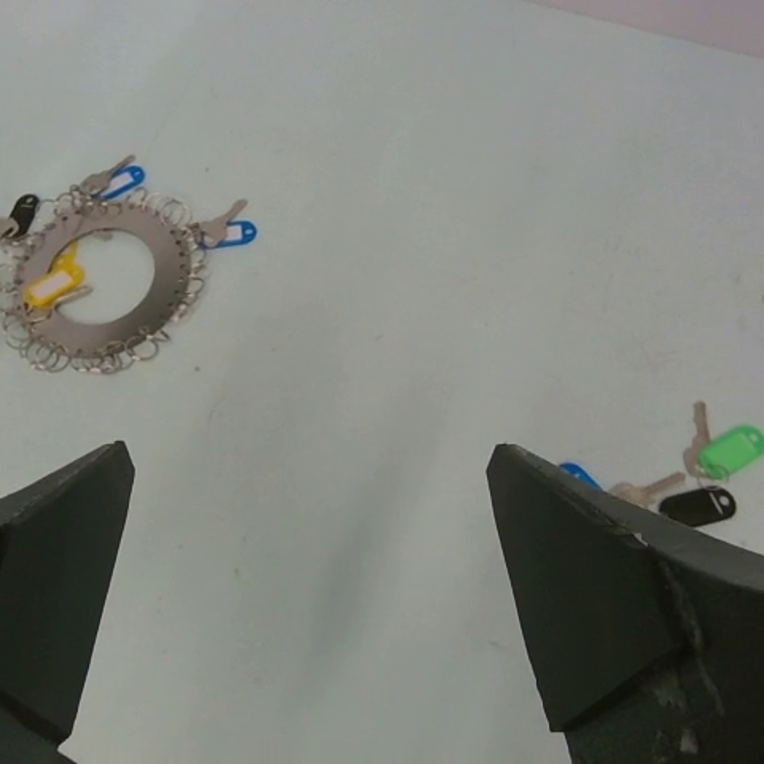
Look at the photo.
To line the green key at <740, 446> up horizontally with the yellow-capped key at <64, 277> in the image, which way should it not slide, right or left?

right

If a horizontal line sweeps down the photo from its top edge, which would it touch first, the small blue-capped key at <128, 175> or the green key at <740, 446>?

the small blue-capped key

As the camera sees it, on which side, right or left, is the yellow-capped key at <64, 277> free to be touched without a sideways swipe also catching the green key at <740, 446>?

left

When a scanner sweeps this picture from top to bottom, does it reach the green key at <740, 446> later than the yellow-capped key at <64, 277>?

yes

